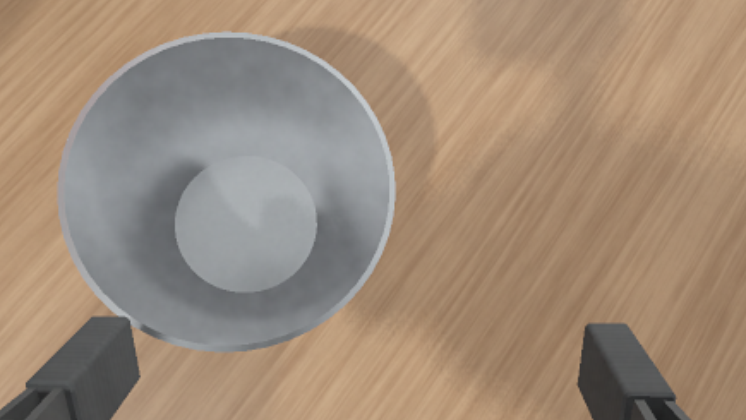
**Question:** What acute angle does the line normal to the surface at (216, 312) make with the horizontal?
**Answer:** Around 16 deg.

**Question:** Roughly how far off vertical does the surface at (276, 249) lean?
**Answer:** Around 90 deg.

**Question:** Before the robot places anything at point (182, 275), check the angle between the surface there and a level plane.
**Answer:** Around 71 deg.

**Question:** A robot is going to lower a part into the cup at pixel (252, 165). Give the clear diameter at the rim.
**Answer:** Around 7.9 cm.

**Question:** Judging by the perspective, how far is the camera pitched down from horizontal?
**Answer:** Around 76 deg.

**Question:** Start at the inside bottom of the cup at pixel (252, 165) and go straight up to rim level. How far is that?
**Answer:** Around 6.0 cm.

